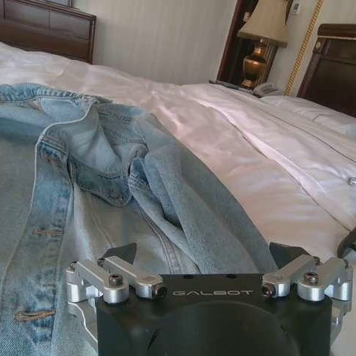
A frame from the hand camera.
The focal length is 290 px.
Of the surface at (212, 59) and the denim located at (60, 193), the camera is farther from the surface at (212, 59).
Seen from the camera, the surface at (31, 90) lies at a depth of 0.49 m.
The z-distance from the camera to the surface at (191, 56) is 3.69 m.
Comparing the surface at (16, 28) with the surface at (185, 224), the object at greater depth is the surface at (16, 28).
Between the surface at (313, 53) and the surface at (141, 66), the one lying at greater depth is the surface at (141, 66).
